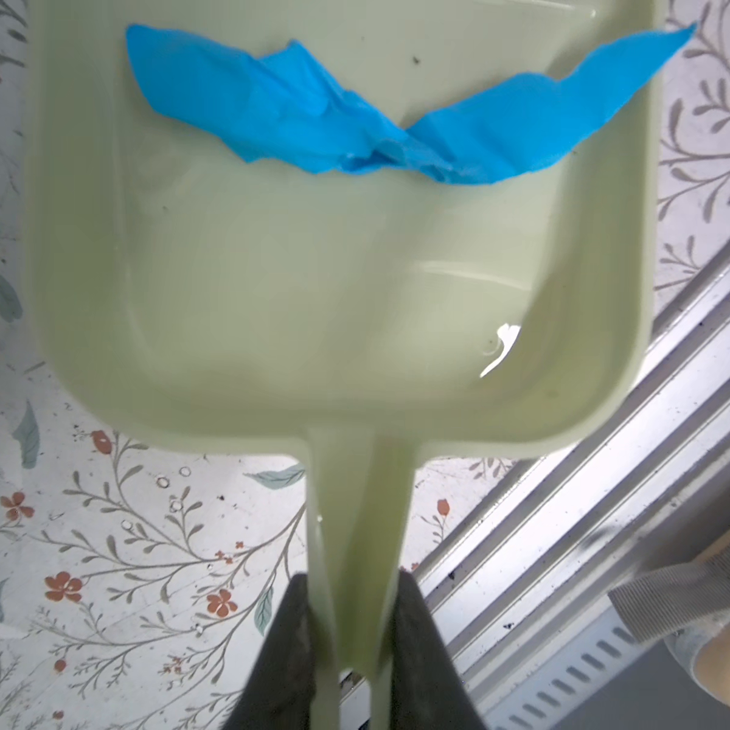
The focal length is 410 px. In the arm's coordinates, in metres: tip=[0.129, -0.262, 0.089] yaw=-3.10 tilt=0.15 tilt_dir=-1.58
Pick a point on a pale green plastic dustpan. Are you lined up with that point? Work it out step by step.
Pale green plastic dustpan: at (261, 308)
Where the gripper would land: (347, 600)
Gap right in the image ≈ -0.022 m
Gap up in the image ≈ 0.058 m
Image right, in the arm's axes = (cos(yaw), sin(yaw)) = (cos(-3.10), sin(-3.10)) = (-0.999, -0.042)
Image up, in the arm's axes = (-sin(yaw), cos(yaw)) = (0.042, -0.999)
Move = gap right × image right + gap up × image up = -0.022 × (-0.999, -0.042) + 0.058 × (0.042, -0.999) = (0.024, -0.057) m
New position = tip + move = (0.129, -0.262) + (0.024, -0.057) = (0.153, -0.319) m
Length of the move = √(0.024² + (-0.057)²) = 0.062 m
Lined up (within 0.02 m)? 0.062 ≥ 0.02, so no
